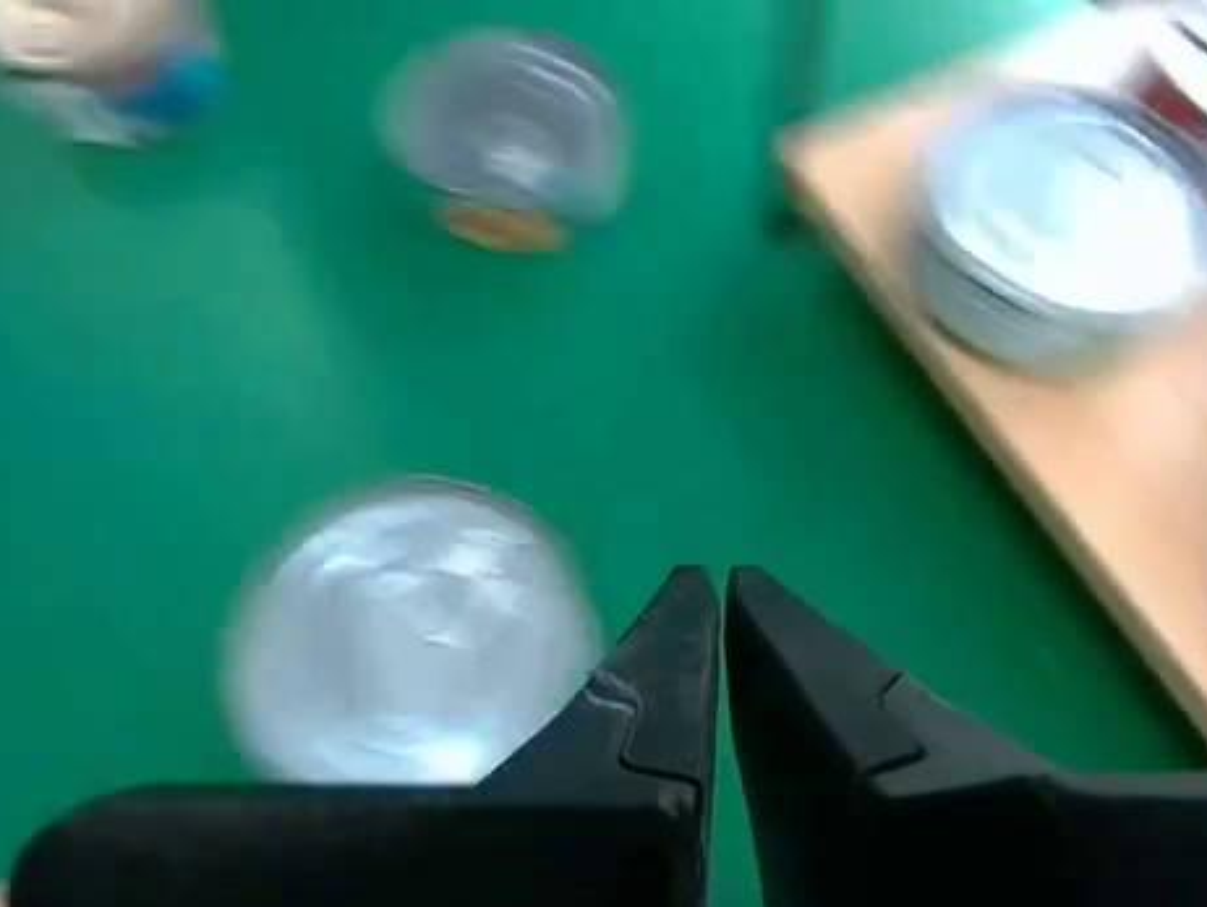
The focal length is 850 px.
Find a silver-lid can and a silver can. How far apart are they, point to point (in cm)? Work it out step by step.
Silver-lid can: pixel (505, 129), depth ~ 31.9 cm
Silver can: pixel (103, 64), depth ~ 32.4 cm
Offset in the image plane ~ 15.9 cm
Depth offset = 32.4 - 31.9 = 0.5 cm
Distance = sqrt(offset in the image plane**2 + depth offset**2) = sqrt(15.9**2 + 0.5**2) = 15.9 cm
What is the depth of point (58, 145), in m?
0.362
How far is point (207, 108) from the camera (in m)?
0.369
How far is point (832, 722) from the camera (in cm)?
6.7
